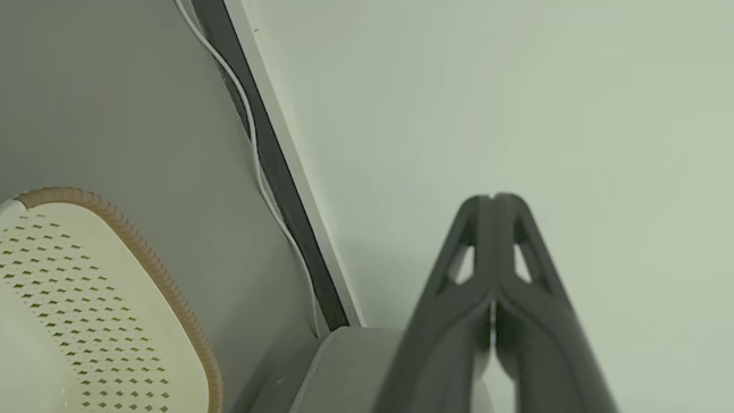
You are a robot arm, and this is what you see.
point-to-point distance the spot at <725, 276>–the spot at <574, 99> (inches):
12.8
camera-to-spot at <20, 31> distance (inches):
19.2
direct distance the spot at <27, 65>–the spot at <362, 372> (inches):
18.1
depth to the spot at <725, 276> (inches):
26.0
depth of the spot at <27, 65> (inches):
19.5
the spot at <574, 99> distance from lens (inches):
23.3
estimated depth of the spot at <362, 372> (inches):
27.2
line length the spot at <83, 87> to the spot at <20, 31> (inches):
2.7
